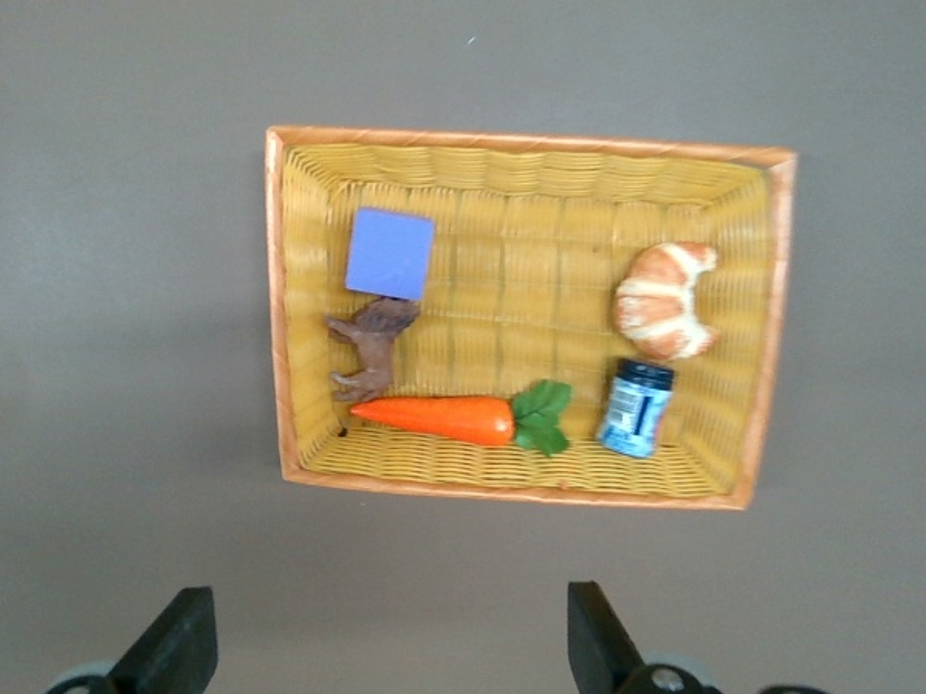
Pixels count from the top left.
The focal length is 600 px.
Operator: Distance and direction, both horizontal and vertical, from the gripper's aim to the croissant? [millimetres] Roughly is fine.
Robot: 190 mm to the right, then 81 mm up
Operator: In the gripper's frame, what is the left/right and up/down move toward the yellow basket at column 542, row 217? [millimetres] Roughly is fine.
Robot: 107 mm to the right, then 151 mm up
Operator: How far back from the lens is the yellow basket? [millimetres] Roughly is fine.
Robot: 508 mm
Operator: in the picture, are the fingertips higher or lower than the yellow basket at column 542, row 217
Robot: lower
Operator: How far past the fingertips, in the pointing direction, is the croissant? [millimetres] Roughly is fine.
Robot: 320 mm
